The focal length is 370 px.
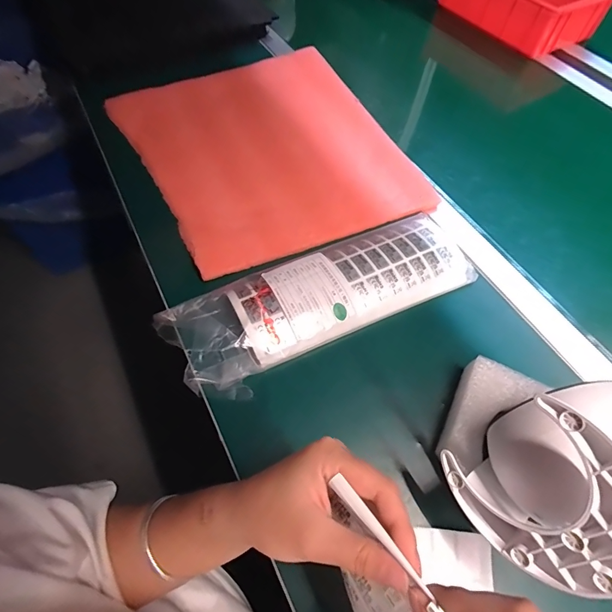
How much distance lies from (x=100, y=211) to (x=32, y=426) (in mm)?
875

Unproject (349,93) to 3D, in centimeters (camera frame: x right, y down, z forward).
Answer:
(7.1, -34.5, 60.9)

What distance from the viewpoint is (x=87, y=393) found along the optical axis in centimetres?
144.1

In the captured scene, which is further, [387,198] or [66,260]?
[66,260]

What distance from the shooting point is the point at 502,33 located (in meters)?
0.734

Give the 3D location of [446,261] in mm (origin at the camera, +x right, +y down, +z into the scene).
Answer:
(162, -52, 431)

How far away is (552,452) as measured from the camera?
242mm

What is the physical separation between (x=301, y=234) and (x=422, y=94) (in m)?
0.858

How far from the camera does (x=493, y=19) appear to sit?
0.737 m

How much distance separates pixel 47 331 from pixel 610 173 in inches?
61.49

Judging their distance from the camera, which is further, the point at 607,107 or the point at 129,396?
the point at 129,396

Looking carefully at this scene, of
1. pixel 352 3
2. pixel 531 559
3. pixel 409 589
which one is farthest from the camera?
pixel 352 3

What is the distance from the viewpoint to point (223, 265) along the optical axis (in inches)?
17.16

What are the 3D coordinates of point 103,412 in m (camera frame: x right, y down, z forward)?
(-0.814, 0.426, 1.505)

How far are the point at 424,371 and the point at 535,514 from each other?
154mm

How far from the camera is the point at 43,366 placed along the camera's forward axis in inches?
51.78

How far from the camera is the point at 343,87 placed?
61.0cm

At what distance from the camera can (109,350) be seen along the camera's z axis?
1.422 metres

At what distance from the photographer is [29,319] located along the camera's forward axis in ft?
3.885

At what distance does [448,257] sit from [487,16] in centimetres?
63.5

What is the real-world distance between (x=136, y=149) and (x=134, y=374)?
1.161 meters

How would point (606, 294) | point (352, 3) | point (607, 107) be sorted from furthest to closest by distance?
1. point (352, 3)
2. point (607, 107)
3. point (606, 294)

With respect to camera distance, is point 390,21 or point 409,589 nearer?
point 409,589
